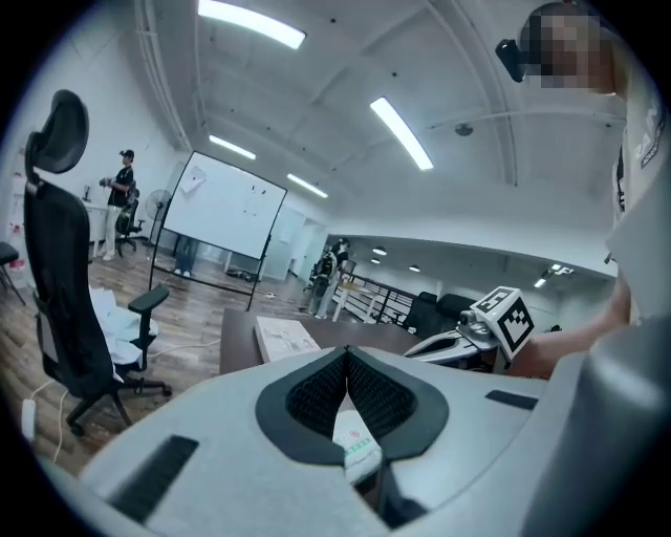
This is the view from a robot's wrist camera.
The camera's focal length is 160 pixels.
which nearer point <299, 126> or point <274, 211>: Point <274, 211>.
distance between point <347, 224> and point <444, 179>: 3.1 m.
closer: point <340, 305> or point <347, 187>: Point <340, 305>.
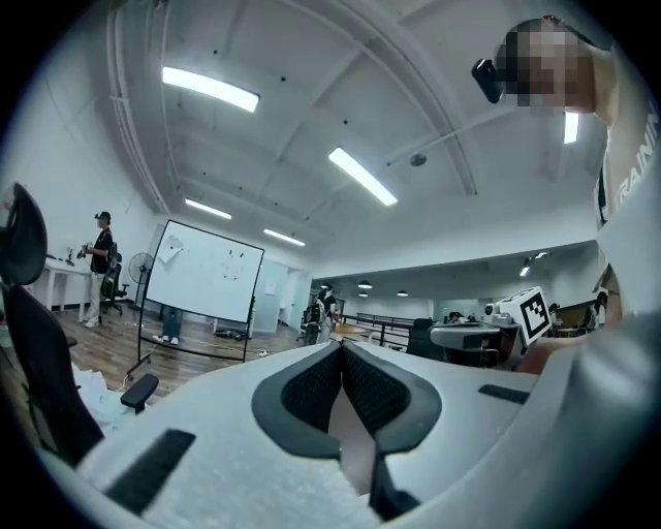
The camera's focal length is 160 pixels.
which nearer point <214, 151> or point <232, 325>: Point <214, 151>.
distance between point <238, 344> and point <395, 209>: 4.7 m.
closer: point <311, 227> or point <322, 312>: Point <322, 312>.
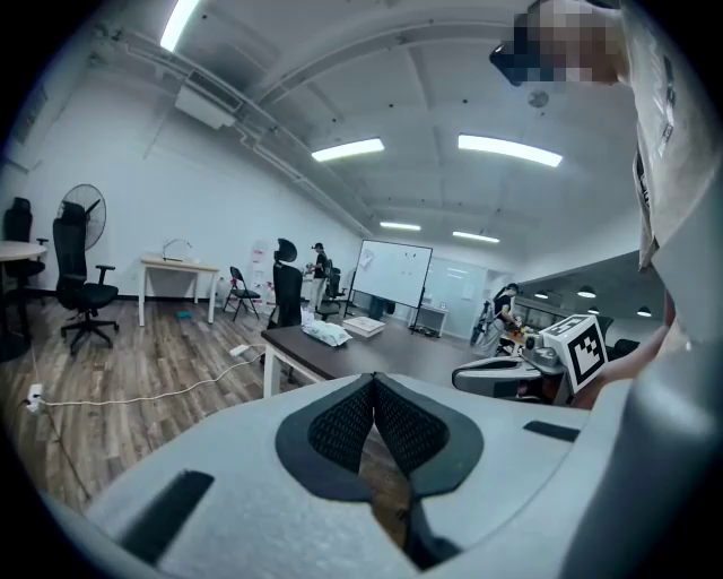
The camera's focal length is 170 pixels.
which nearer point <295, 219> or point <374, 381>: Point <374, 381>.
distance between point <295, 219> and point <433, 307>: 4.6 m.
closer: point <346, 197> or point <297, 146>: Point <297, 146>.
